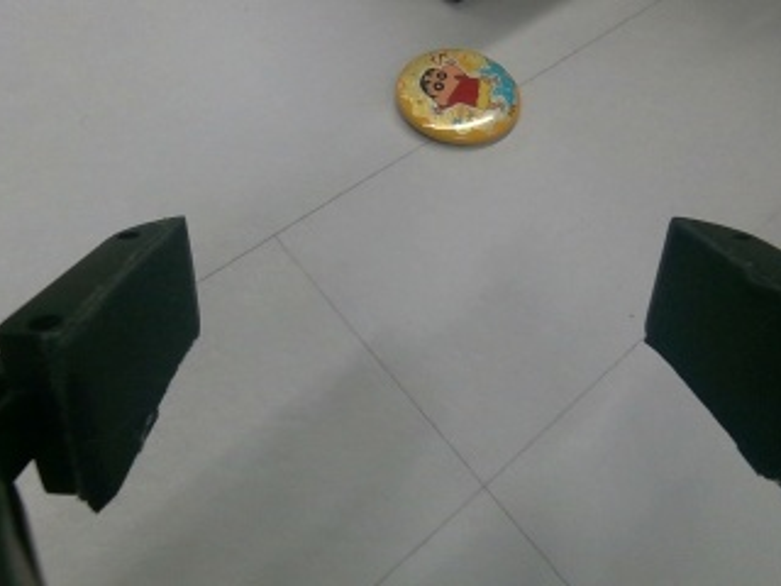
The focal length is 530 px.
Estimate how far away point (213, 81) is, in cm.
18.9
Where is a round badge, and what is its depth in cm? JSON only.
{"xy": [457, 89], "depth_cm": 18.1}
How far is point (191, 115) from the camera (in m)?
0.18
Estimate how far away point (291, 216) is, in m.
0.16
